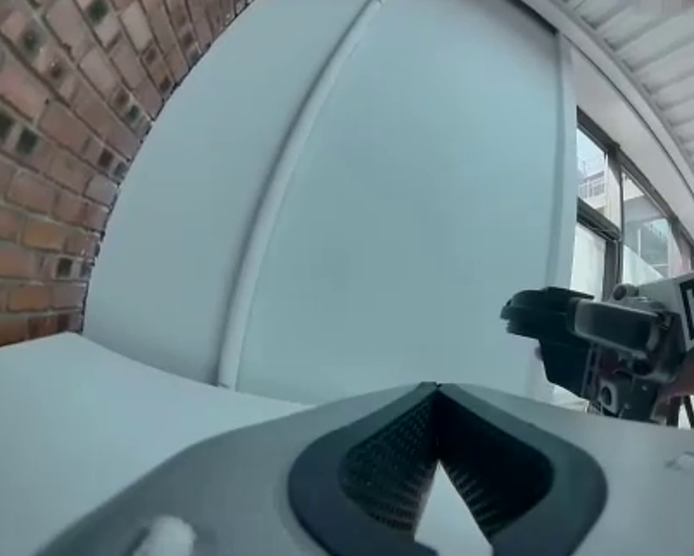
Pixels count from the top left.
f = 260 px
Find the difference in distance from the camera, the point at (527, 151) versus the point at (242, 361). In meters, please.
0.119
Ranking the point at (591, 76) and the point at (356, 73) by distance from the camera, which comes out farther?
point at (591, 76)
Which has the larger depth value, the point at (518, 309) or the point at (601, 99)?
point at (601, 99)
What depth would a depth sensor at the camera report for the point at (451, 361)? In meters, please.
0.664
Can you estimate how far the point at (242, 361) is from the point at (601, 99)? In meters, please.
2.289
